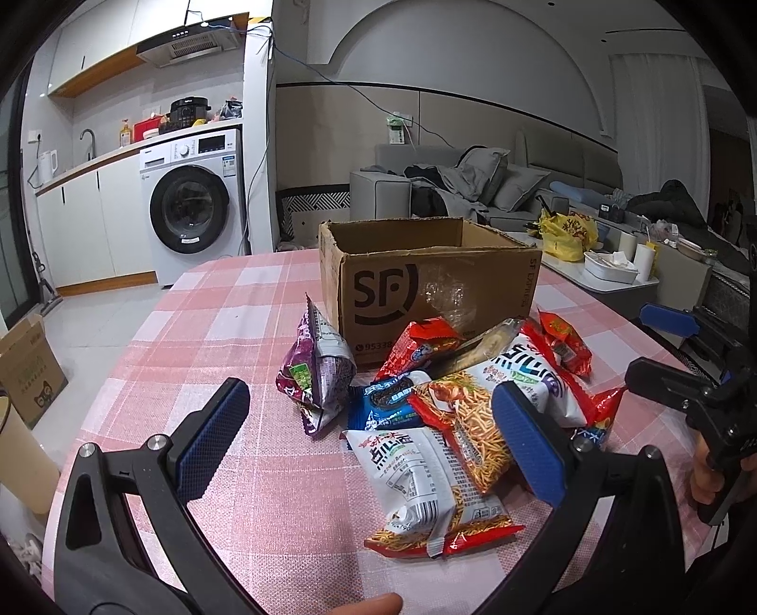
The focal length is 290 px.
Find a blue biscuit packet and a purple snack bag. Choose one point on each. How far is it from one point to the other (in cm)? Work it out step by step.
Blue biscuit packet: at (374, 398), depth: about 22.9 cm
Purple snack bag: at (316, 372), depth: about 22.6 cm
Gap in the image plane: about 5.1 cm
Depth gap = 22.9 - 22.6 = 0.3 cm
Distance = sqrt(gap in the image plane^2 + depth gap^2) = sqrt(5.1^2 + 0.3^2) = 5.1 cm
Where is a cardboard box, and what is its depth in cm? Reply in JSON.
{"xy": [387, 274], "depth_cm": 29.0}
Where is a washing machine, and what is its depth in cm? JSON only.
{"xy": [193, 188], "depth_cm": 172.5}
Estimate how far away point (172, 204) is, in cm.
171.8
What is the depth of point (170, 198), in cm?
168.5
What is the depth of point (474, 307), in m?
0.325
